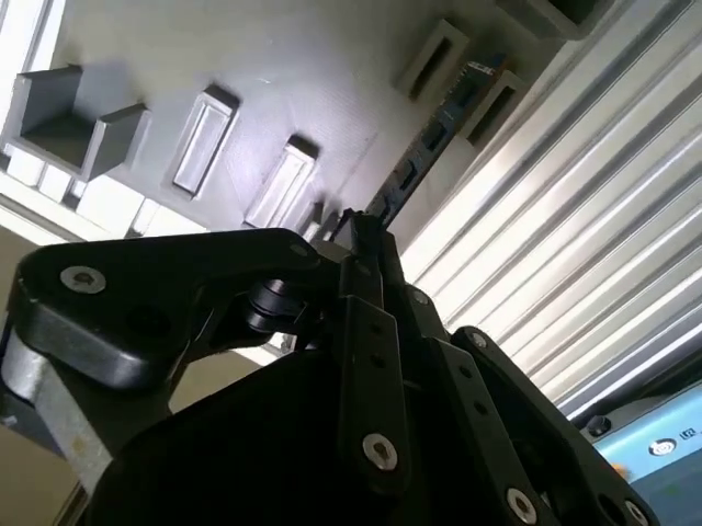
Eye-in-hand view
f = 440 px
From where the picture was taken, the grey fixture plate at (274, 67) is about 8.3 inches away.
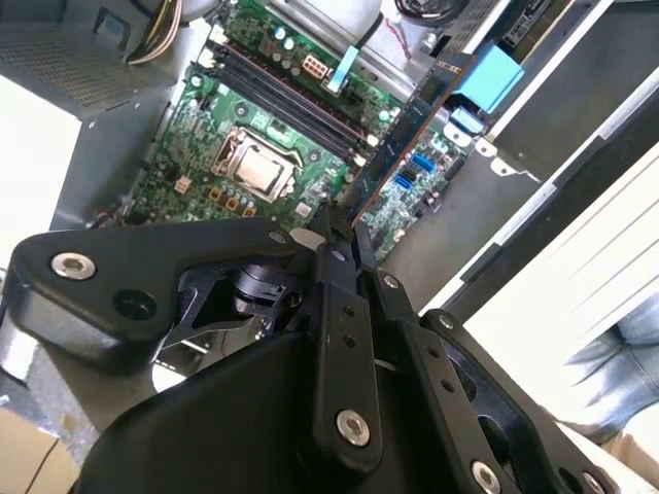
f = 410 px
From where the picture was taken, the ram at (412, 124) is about 5.7 inches away.
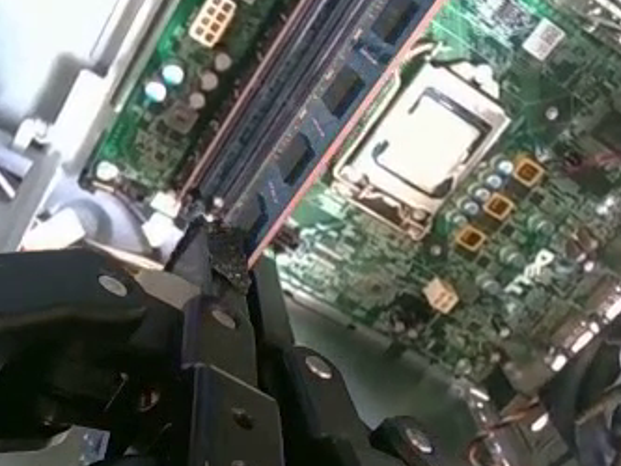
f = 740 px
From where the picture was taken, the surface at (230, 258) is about 5.9 inches away.
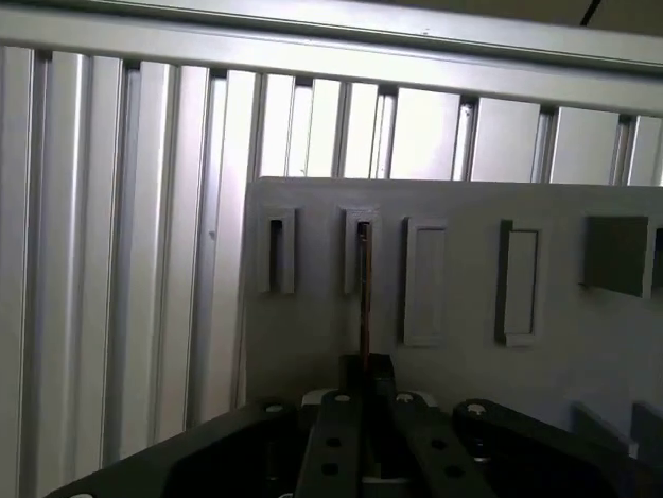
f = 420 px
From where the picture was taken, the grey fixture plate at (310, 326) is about 7.7 inches away.
